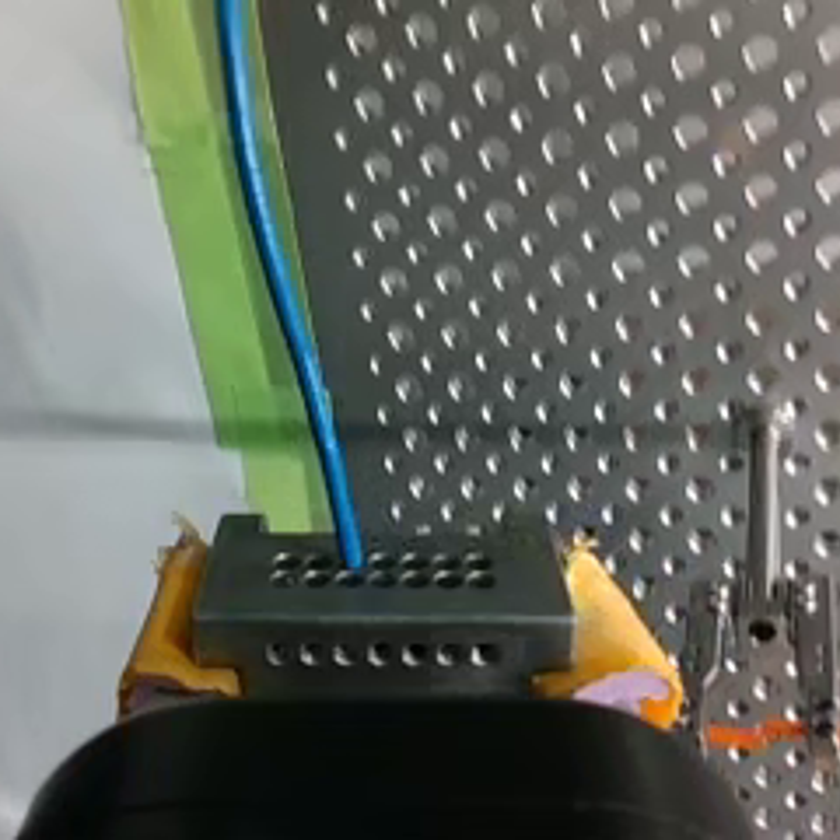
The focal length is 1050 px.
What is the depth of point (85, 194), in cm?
39.4
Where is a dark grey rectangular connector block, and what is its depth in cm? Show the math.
Position in the image: (446, 621)
Edge pixels: (197, 605), (568, 605)
Size in the image = 568 - 197 = 371 px
True size ~ 3.9 cm
Distance = focal length * true size / size in the image = 1050 * 3.9 / 371 = 11.0 cm
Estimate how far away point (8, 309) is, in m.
0.428
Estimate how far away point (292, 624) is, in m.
0.108
